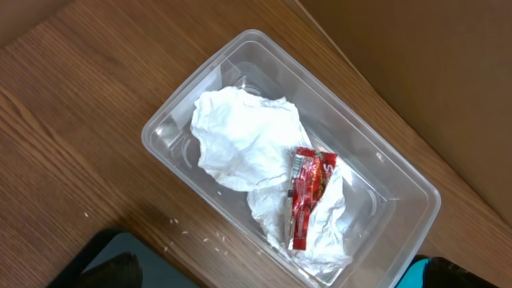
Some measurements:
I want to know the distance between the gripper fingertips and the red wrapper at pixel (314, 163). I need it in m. Something like 0.31 meters.
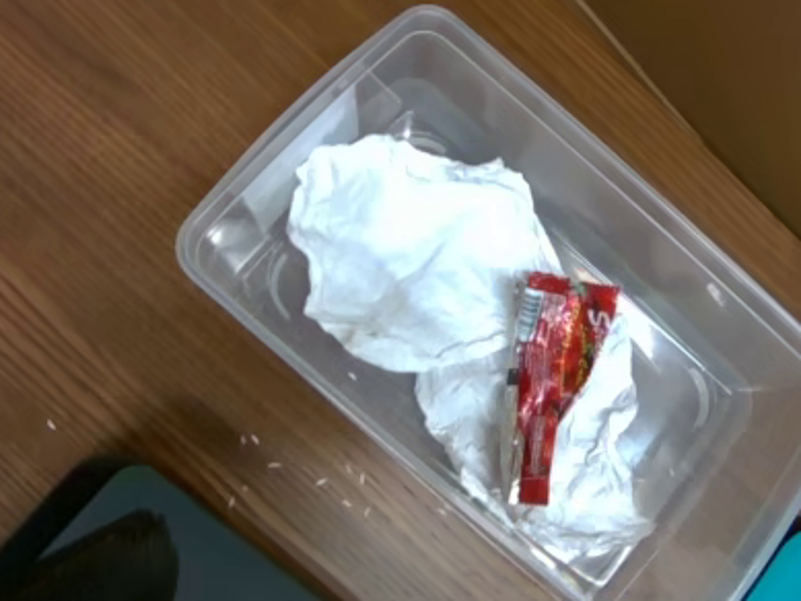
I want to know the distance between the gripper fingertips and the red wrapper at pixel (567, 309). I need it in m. Something like 0.31 meters.
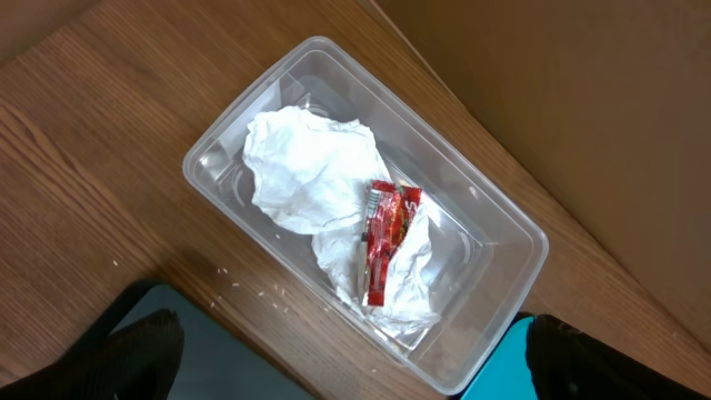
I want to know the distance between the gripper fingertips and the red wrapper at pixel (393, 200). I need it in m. Something like 0.31 meters.
